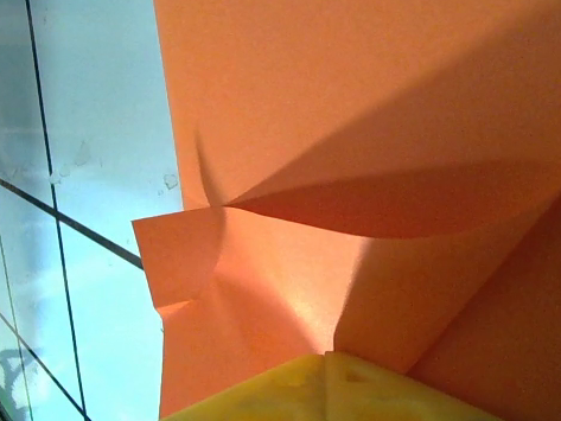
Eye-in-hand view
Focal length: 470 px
Question: what depth is the paper at (409, 61) at
(Unit: cm) A rough figure will do. Reply in plain English.
Answer: Somewhere near 7 cm.

Question: How long would a straight line from the paper at (409, 61) to the surface at (174, 325) be (cm)? A rough figure will do. Reply in plain English.
Answer: They're about 9 cm apart.

Question: Who is nearer to the camera, the surface at (153, 211) or the surface at (18, 211)? Reply in plain English.
Answer: The surface at (153, 211) is closest.

Question: Would the surface at (174, 325) be more than 20 cm from the camera in this shot? Answer yes or no.
Answer: no

Question: What's the range from the camera to the surface at (208, 378) (cm)? A rough figure will do. Reply in plain English.
Answer: Somewhere near 12 cm.

Question: Q: distance between the surface at (518, 310) and the surface at (147, 88) (cm)? A rough figure will do. Reply in plain English.
Answer: approx 10 cm

